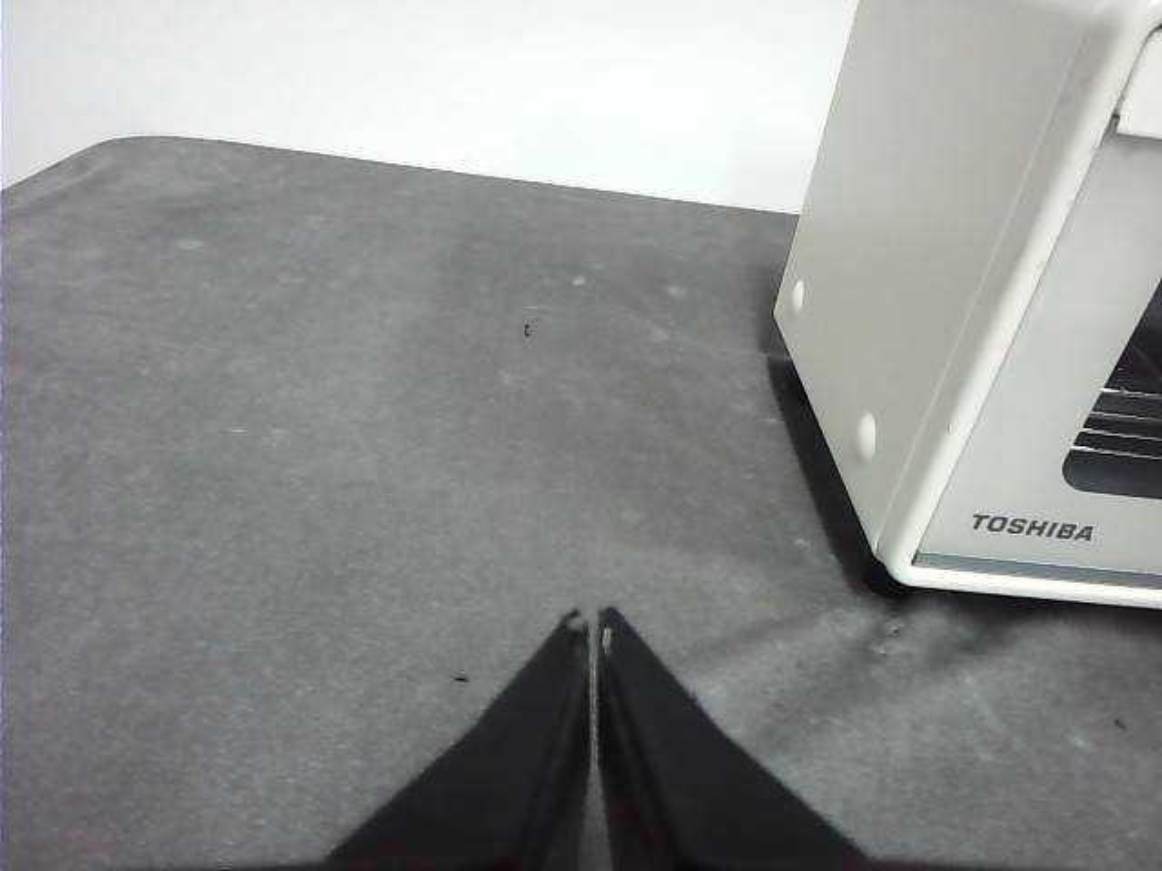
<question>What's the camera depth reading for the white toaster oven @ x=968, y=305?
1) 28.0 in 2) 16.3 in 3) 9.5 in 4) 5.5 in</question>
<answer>3</answer>
